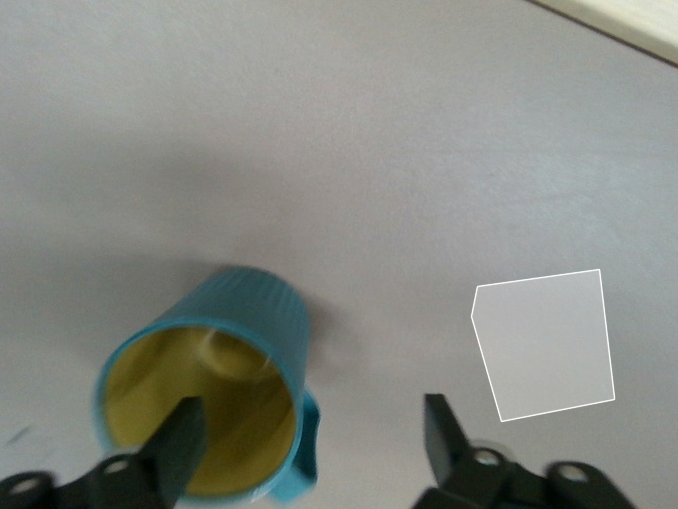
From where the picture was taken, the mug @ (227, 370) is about 24.8 cm away.
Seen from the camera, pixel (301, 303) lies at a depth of 24.5 cm.
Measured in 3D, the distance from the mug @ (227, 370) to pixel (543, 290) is 19.8 cm.
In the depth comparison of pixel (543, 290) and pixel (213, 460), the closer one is pixel (213, 460).
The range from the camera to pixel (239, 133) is 22.6 cm.
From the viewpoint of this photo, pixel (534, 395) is 26.2 cm away.
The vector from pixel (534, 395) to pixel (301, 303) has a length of 16.1 cm.
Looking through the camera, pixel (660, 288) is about 24.9 cm away.
